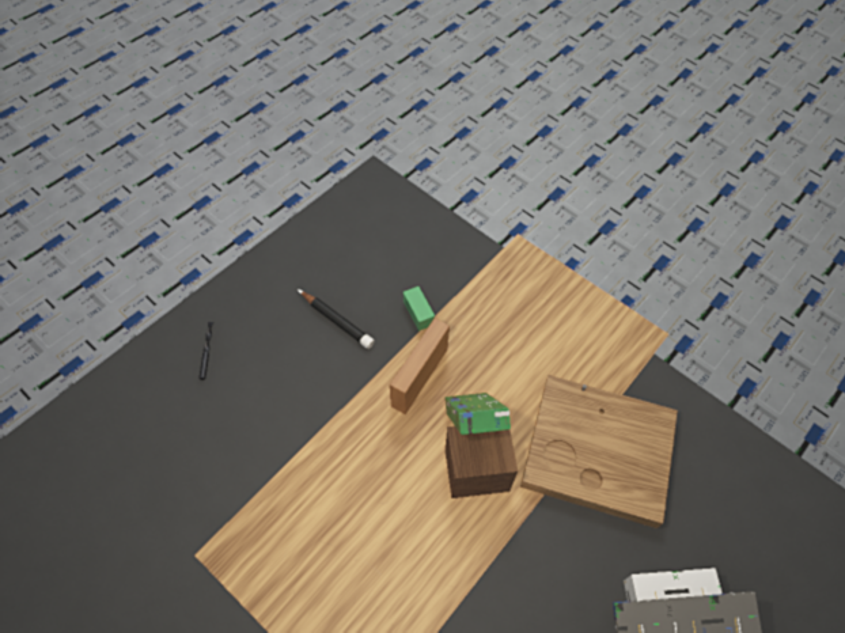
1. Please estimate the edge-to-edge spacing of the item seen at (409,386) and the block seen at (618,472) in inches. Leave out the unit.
5
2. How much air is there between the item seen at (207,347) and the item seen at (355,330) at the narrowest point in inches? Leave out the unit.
5
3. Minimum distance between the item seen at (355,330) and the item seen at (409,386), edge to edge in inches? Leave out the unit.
3
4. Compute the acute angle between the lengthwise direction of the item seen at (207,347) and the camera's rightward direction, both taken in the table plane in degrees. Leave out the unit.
88
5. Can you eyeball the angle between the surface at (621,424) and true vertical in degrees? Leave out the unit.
90
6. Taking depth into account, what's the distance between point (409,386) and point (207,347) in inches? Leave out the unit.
12
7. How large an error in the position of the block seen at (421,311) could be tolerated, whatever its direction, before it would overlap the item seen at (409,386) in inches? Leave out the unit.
1
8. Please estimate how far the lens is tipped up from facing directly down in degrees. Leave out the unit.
31
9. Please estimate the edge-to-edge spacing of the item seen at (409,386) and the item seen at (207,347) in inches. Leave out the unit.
10
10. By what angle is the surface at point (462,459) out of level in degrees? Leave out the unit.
0
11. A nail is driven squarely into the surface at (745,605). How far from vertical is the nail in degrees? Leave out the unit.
17
